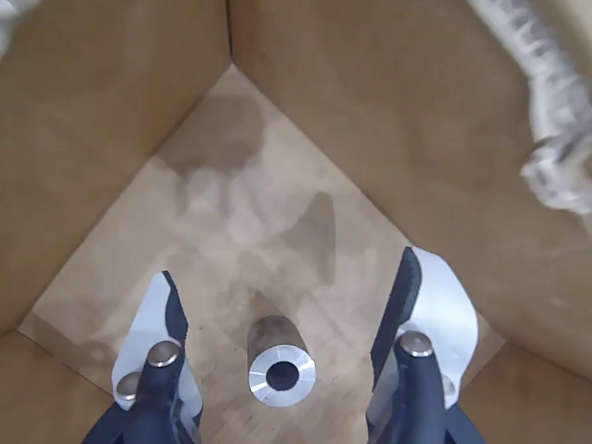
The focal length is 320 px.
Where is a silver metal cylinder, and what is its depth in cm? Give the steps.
Location: (282, 370)
Edge pixels: (247, 362), (312, 359)
Size in pixels = √((312 − 247)² + (362 − 359)²) = 65 px
Actual size ≈ 3.5 cm
Distance from the camera = focal length × actual size ÷ size in pixels = 320 × 3.5 ÷ 65 = 17.2 cm
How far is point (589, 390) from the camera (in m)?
0.191
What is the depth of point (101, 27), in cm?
8.7
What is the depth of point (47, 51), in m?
0.077
